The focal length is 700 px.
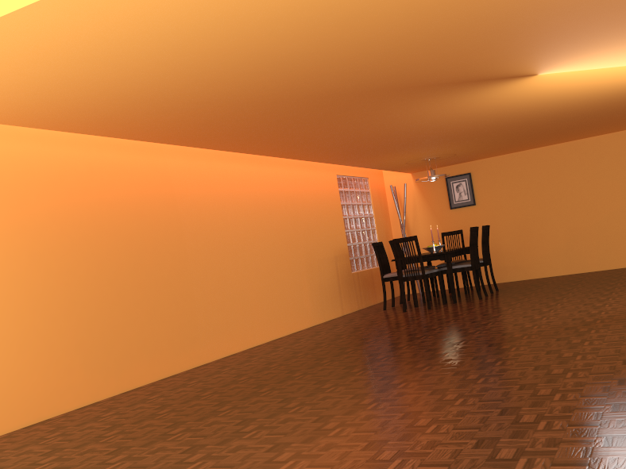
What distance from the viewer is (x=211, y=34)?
2.94 m

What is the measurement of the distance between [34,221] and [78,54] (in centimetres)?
187

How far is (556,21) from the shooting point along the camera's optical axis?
355 cm

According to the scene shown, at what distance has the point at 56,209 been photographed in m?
4.66

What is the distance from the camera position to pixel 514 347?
4.31 meters

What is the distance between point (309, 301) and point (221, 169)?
1.93 meters

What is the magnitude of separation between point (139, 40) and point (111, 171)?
97.1 inches

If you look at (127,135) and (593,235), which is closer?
(127,135)

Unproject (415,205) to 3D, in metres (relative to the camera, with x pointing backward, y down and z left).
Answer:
(-10.11, -0.41, -1.48)

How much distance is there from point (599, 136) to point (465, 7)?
661cm

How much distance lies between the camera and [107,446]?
130 inches

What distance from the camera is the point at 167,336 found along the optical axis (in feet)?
17.9

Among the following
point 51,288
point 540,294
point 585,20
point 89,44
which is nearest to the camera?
point 89,44

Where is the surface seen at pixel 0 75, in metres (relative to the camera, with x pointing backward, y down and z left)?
(-3.04, -0.68, 1.35)

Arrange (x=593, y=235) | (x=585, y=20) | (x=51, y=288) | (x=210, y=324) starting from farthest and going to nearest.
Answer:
(x=593, y=235)
(x=210, y=324)
(x=51, y=288)
(x=585, y=20)

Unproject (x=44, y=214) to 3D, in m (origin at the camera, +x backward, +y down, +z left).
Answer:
(-4.57, -0.13, 1.74)

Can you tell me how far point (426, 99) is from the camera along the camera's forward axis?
499 centimetres

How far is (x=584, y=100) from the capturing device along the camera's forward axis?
6.08m

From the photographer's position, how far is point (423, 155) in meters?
8.17

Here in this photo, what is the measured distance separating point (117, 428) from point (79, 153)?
2101 millimetres

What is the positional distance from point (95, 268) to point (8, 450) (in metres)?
1.57

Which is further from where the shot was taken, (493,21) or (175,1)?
(493,21)

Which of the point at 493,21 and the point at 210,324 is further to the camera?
the point at 210,324
